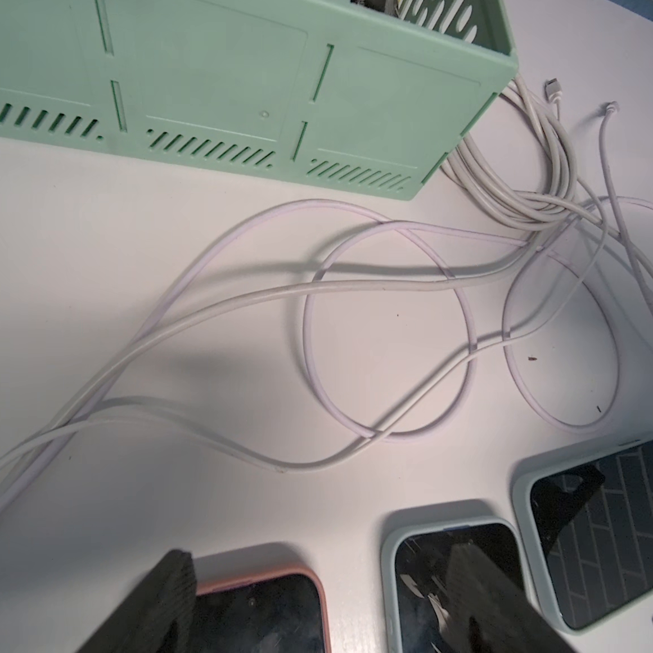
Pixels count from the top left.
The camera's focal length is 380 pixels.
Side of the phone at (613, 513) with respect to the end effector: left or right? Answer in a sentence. I'm going with right.
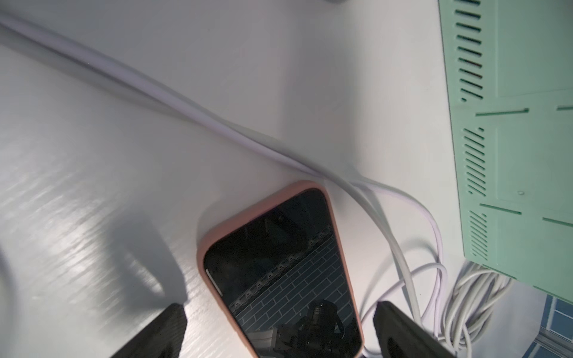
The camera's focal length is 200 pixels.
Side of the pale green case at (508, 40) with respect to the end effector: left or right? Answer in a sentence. I'm going with right.
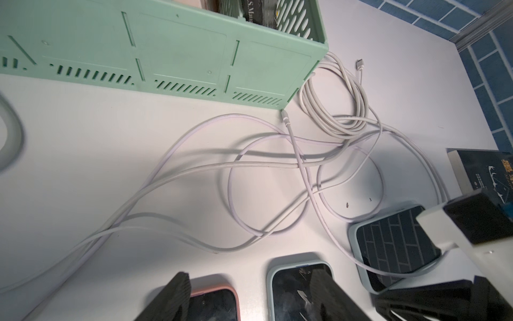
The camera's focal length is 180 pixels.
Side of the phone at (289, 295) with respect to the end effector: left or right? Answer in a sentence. I'm going with right.
